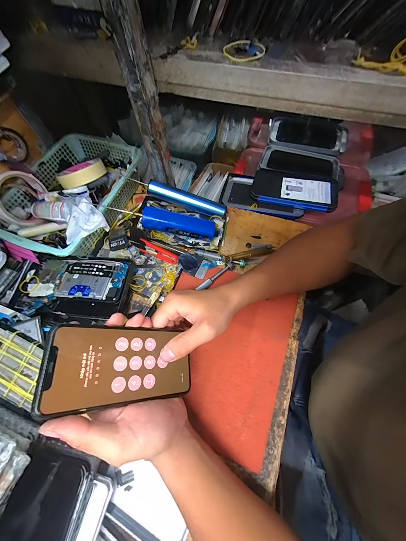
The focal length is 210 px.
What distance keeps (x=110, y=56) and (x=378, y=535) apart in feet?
2.130

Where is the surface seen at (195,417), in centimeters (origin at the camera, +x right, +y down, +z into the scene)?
(-1.0, 20.4, 29.2)

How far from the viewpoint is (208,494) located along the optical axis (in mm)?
203

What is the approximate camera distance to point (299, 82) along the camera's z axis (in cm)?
23.7

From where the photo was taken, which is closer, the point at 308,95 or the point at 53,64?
the point at 308,95

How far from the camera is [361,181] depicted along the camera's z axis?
1.584 feet

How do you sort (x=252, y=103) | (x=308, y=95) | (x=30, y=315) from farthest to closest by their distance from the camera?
(x=30, y=315)
(x=252, y=103)
(x=308, y=95)

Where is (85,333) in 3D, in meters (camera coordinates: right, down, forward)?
(-0.116, 0.062, 0.207)

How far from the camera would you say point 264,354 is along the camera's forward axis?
32.1 cm

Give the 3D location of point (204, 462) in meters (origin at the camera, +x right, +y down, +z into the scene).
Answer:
(0.001, 0.199, 0.219)

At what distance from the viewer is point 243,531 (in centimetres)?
19.8

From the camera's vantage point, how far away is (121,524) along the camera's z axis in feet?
0.811

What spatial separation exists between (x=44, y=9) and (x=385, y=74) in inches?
16.74

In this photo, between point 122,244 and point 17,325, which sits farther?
point 122,244

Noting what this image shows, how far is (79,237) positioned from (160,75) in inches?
10.11

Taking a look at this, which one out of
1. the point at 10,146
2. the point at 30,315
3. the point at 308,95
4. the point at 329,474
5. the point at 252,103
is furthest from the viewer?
the point at 10,146

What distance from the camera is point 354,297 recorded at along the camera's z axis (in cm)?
79.7

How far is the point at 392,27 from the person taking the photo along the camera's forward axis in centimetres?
22.3

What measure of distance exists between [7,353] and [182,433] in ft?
0.808

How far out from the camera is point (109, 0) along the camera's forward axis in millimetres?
207

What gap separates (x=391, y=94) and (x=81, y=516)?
0.564 metres

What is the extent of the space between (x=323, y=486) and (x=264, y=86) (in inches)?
22.80

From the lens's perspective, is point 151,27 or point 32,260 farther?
point 32,260
